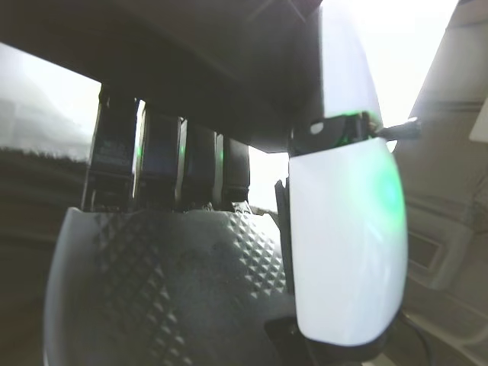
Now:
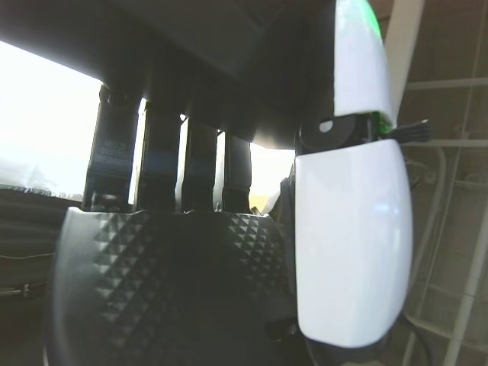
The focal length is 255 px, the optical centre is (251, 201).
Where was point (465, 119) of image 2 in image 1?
out of view
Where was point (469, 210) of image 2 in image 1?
out of view
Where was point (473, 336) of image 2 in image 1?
out of view
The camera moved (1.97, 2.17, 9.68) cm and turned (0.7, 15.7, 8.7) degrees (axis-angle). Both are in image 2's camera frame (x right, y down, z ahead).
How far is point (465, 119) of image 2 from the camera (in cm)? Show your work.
Same point in image 1: out of view, so can't triangulate
Estimated depth ≈ 201.6 cm
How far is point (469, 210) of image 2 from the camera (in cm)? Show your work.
Same point in image 1: out of view, so can't triangulate
Estimated depth ≈ 208.0 cm
